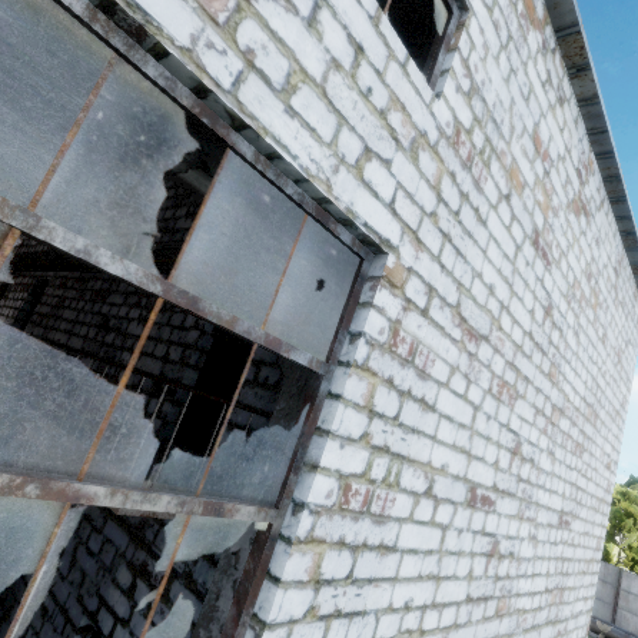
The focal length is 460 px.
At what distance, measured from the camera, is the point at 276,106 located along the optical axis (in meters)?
2.74

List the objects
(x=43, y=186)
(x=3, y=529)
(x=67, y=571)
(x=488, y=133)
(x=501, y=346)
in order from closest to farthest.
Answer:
(x=488, y=133) → (x=501, y=346) → (x=67, y=571) → (x=3, y=529) → (x=43, y=186)

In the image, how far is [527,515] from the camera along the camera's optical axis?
624 cm

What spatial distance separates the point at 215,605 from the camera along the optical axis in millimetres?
3844

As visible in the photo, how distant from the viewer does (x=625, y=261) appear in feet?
30.6

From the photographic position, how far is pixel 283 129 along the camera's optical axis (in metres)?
2.79

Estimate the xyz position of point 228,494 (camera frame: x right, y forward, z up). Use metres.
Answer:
(-0.80, 4.22, -1.60)

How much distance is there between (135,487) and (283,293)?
3.34 m

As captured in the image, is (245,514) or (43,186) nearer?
(245,514)

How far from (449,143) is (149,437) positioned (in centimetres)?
514

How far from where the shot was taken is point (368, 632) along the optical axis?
3763 mm

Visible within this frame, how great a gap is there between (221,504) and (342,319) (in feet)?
4.99

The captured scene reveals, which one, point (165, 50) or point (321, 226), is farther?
point (321, 226)

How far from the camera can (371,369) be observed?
353 centimetres

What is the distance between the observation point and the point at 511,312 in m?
5.32

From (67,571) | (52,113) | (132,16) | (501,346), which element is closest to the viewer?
(132,16)

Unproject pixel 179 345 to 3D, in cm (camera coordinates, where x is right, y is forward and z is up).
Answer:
(-195, 672, -39)

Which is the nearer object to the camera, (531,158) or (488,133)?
(488,133)

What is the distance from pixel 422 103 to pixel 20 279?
545 inches

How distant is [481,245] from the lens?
4.65 meters

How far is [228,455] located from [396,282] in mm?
2804

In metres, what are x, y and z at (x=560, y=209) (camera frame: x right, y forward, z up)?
(3.43, 6.23, 1.54)

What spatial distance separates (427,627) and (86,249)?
4.61 metres
